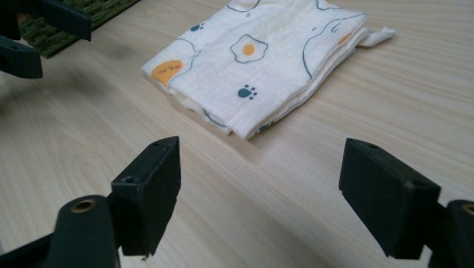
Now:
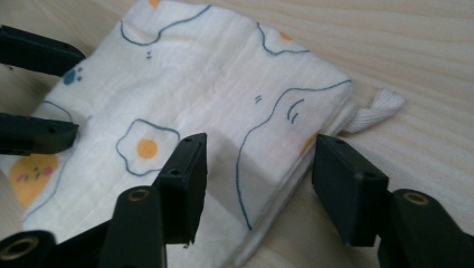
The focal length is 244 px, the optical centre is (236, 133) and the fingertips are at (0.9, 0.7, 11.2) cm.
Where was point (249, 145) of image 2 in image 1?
[310, 42]
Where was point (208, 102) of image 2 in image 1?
[285, 31]
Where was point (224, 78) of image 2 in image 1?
[294, 21]
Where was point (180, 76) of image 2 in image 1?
[271, 17]
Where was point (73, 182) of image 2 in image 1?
[201, 64]
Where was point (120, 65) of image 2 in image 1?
[228, 20]
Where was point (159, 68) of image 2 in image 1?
[257, 15]
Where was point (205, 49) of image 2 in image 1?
[285, 7]
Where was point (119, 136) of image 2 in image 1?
[232, 43]
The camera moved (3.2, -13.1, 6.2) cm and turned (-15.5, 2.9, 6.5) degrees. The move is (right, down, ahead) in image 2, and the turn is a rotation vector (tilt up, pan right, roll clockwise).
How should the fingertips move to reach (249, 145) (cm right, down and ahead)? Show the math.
Same point in image 1: (310, 42)
Lens distortion: small
With the camera's turn undone = (310, 42) rotated by (15.5, -2.9, -6.5) degrees = (291, -51)
Shift in y = -51 - 145 = -196 px
Pixels from centre = -51 - 133 = -184 px
Depth = (focal length * move down - pixels from centre * move ahead) / shift = (244 * (-13.1) - (-184) * 6.2) / (-196) = (-3196.4 - (-1140.8)) / (-196) = -2055.6 / (-196) = 10.5 cm
Right of the camera = (x - centre x) * depth / focal length = (249 - 236) * 10.5 / 244 = 0.6 cm
Down from the camera = (y - centre y) * depth / focal length = (145 - 133) * 10.5 / 244 = 0.5 cm
From the fingertips = (right, down, depth) - fingertips = (0.6, 0.5, 10.5) - (0.9, 0.7, 11.2) = (-0.3, -0.2, -0.7) cm
Between the fingers? yes
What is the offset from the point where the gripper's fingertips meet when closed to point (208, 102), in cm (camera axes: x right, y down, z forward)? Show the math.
Same point in image 1: (285, 31)
Lens distortion: small
With the camera's turn undone = (285, 31) rotated by (15.5, -2.9, -6.5) degrees = (262, -63)
Shift in y = -63 - 102 = -165 px
Pixels from centre = -63 - 133 = -196 px
Depth = (focal length * move down - pixels from centre * move ahead) / shift = (244 * (-13.1) - (-196) * 6.2) / (-165) = (-3196.4 - (-1215.2)) / (-165) = -1981.2 / (-165) = 12.0 cm
Right of the camera = (x - centre x) * depth / focal length = (208 - 236) * 12.0 / 244 = -1.4 cm
Down from the camera = (y - centre y) * depth / focal length = (102 - 133) * 12.0 / 244 = -1.5 cm
From the fingertips = (right, down, depth) - fingertips = (-1.4, -1.5, 12.0) - (0.9, 0.7, 11.2) = (-2.3, -2.2, 0.8) cm
Between the fingers? no
